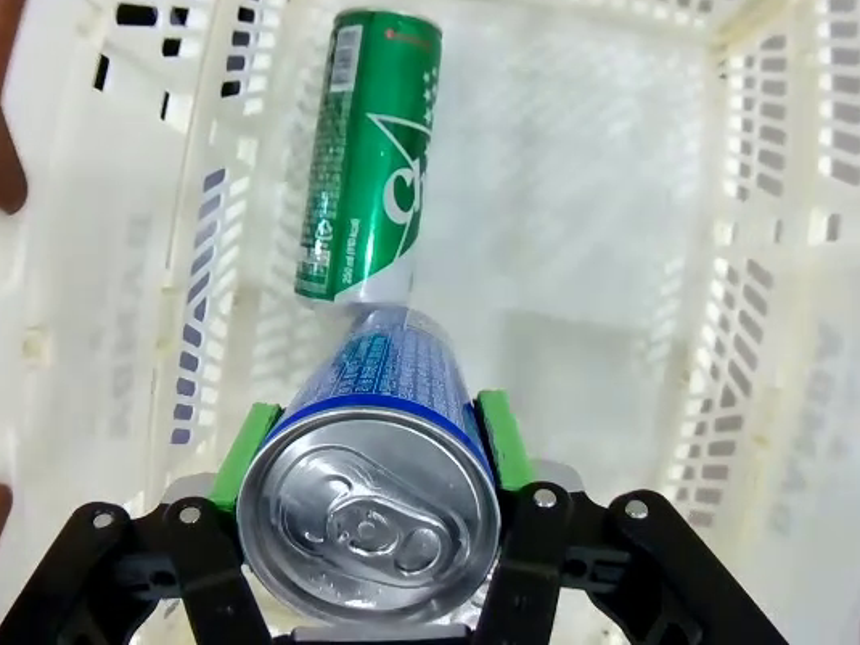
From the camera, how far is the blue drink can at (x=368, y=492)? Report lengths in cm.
10.8 cm
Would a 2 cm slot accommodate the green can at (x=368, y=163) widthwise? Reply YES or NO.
NO
